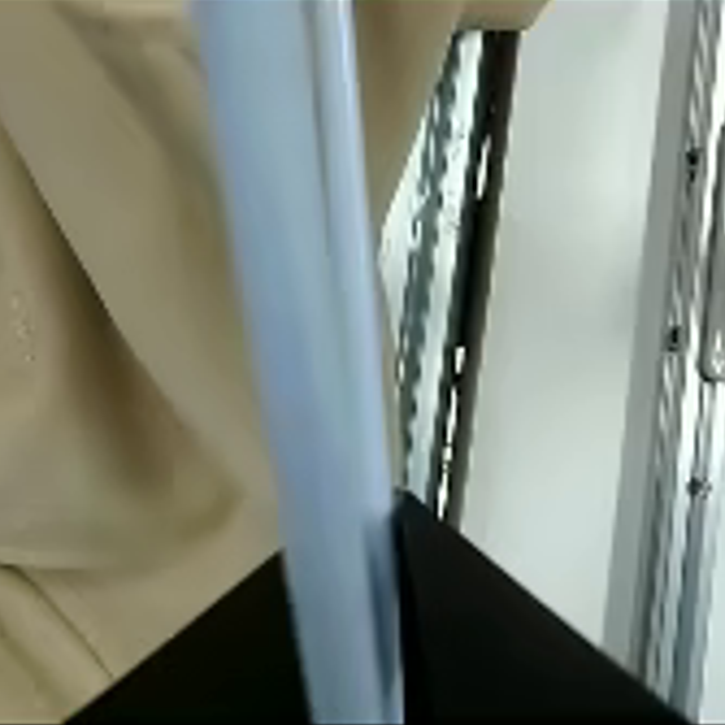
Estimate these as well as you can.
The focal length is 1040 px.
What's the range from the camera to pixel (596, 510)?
0.376 meters

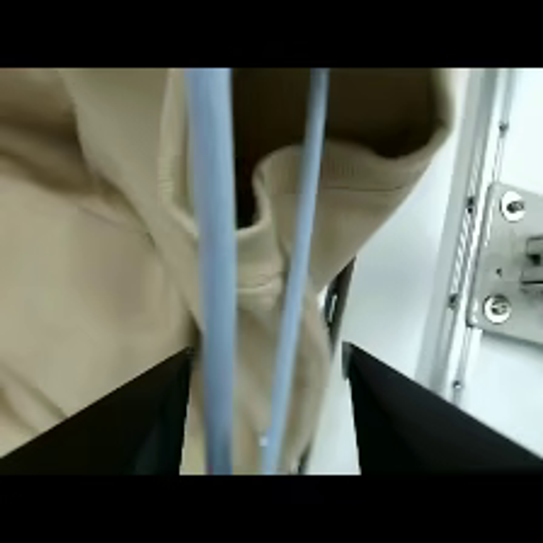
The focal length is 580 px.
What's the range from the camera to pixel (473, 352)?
0.381 meters

